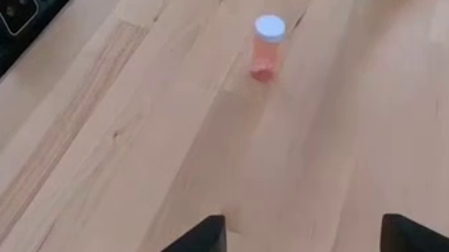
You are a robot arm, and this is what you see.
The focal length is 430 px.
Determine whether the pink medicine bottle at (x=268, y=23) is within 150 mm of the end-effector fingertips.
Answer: no
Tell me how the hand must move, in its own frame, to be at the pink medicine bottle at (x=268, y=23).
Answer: left 5 mm; up 33 mm; forward 305 mm
